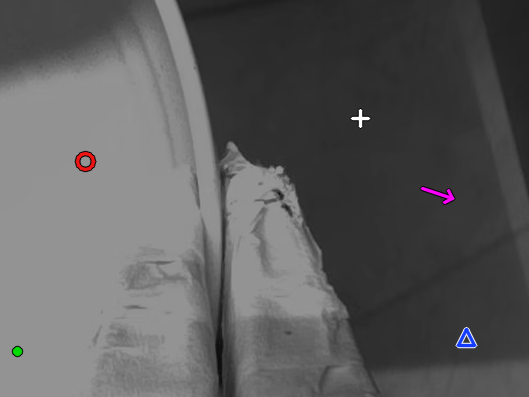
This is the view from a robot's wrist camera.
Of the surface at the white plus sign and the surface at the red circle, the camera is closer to the surface at the red circle.
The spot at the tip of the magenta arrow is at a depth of sixty-eight centimetres.
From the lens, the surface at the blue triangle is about sixty-eight centimetres away.
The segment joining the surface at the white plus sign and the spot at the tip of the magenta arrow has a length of eleven centimetres.
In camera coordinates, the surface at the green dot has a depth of seventeen centimetres.
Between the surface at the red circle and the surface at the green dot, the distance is five centimetres.
